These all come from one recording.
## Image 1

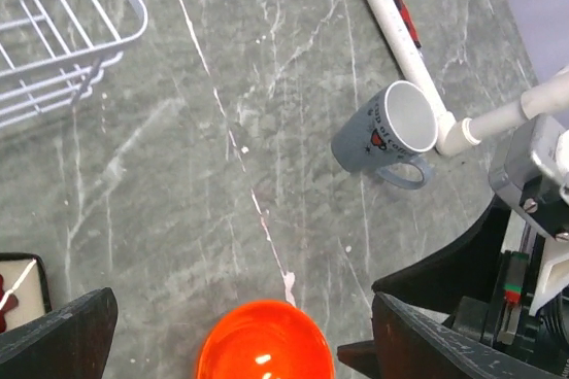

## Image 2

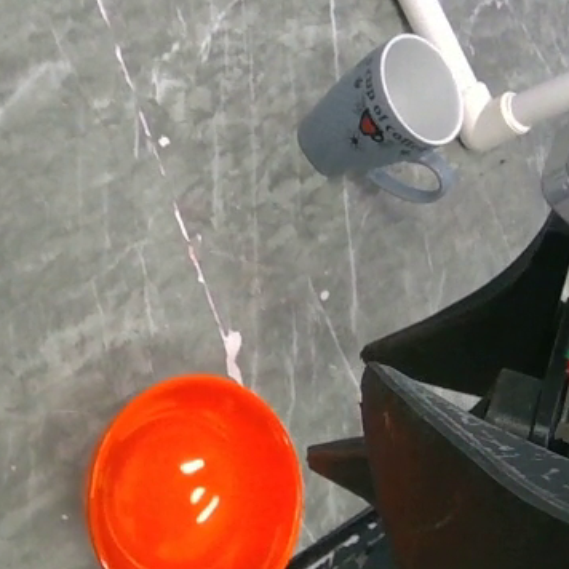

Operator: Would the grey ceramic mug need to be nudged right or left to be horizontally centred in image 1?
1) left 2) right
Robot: 1
